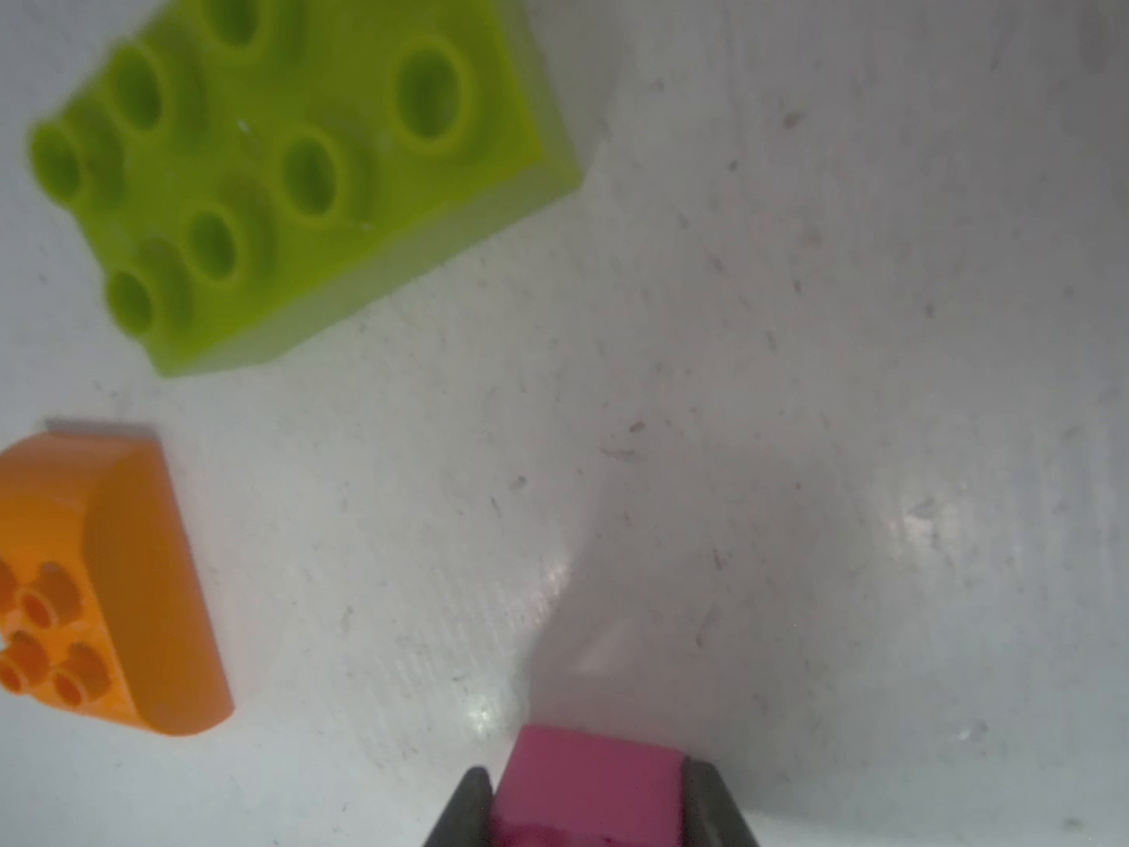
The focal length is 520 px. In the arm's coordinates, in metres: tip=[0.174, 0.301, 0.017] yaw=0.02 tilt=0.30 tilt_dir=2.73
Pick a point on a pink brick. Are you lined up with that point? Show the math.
Pink brick: at (583, 814)
Going straight down, the gripper lands at: (582, 784)
Gap right in the image ≈ 0.003 m
Gap up in the image ≈ 0.009 m (as if seen from straight overhead; perspective puts the point's pixel below the landing spot)
Image right, in the arm's axes = (cos(yaw), sin(yaw)) = (cos(0.02), sin(0.02)) = (1.000, 0.020)
Image up, in the arm's axes = (-sin(yaw), cos(yaw)) = (-0.020, 1.000)
Move = gap right × image right + gap up × image up = 0.003 × (1.000, 0.020) + 0.009 × (-0.020, 1.000) = (0.003, 0.009) m
Goal = tip + move = (0.174, 0.301) + (0.003, 0.009) = (0.177, 0.310) m
Length of the move = √(0.003² + 0.009²) = 0.009 m
Lined up (within 0.02 m)? 0.009 < 0.02, so yes
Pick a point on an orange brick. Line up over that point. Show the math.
Orange brick: at (96, 585)
Going straight down, the gripper lands at: (582, 784)
Gap right in the image ≈ -0.087 m
Gap up in the image ≈ 0.032 m
Image right, in the arm's axes = (cos(yaw), sin(yaw)) = (cos(0.02), sin(0.02)) = (1.000, 0.020)
Image up, in the arm's axes = (-sin(yaw), cos(yaw)) = (-0.020, 1.000)
Move = gap right × image right + gap up × image up = -0.087 × (1.000, 0.020) + 0.032 × (-0.020, 1.000) = (-0.088, 0.030) m
Goal = tip + move = (0.174, 0.301) + (-0.088, 0.030) = (0.086, 0.331) m
Length of the move = √((-0.088)² + 0.030²) = 0.093 m
Lined up before the move (within 0.02 m)? 0.093 ≥ 0.02, so no
